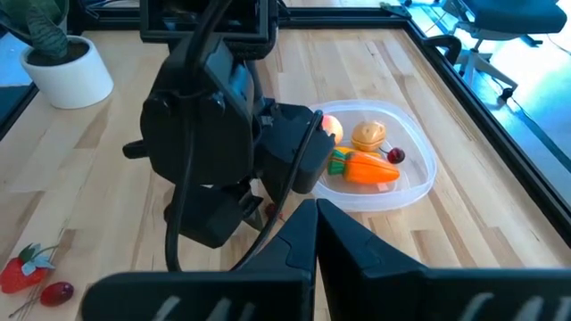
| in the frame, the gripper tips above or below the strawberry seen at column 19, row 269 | Above. |
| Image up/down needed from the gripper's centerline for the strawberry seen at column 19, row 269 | Down. |
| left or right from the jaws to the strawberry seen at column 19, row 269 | Left. |
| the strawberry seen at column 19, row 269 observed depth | 273 millimetres. |
